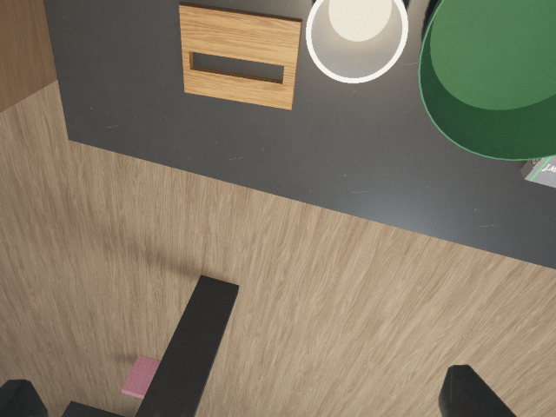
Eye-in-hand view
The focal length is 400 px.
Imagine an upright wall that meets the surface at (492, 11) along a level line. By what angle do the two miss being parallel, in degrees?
90

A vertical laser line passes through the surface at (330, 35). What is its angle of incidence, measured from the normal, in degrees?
83

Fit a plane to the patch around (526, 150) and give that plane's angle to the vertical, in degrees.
7

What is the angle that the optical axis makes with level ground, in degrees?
51

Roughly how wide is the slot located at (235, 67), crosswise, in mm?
21

